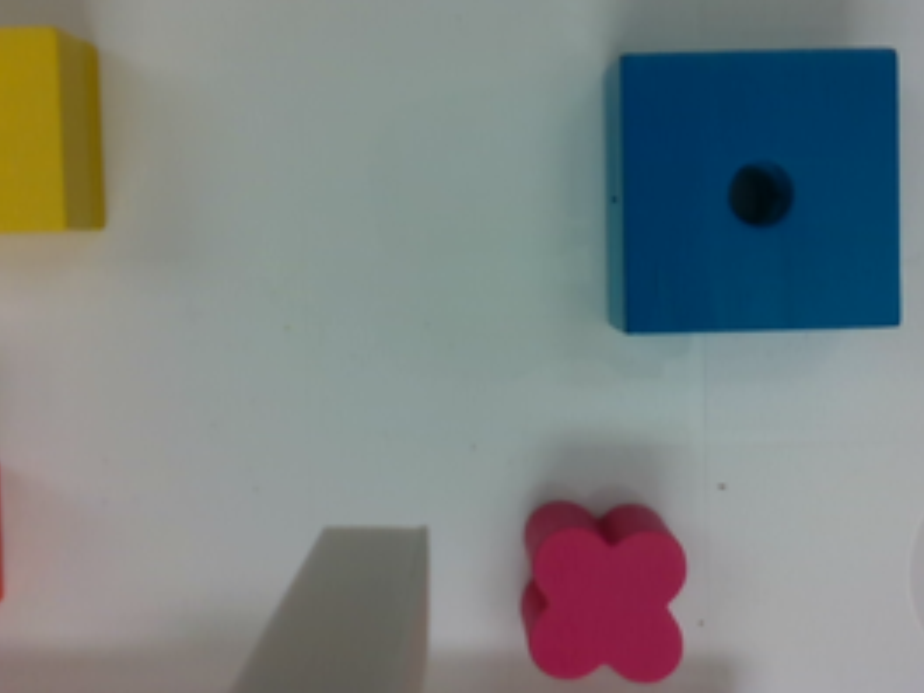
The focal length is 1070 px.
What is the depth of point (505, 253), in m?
0.295
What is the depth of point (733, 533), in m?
0.301
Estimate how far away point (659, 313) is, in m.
0.268
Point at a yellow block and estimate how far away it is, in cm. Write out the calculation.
Location: (12, 152)
Endpoints: (12, 29), (12, 229)
Span in the image = 229 − 29 = 200 px
Actual span ≈ 4.8 cm
Depth = focal length × actual span / span in the image = 1070 × 4.8 / 200 = 25.7 cm
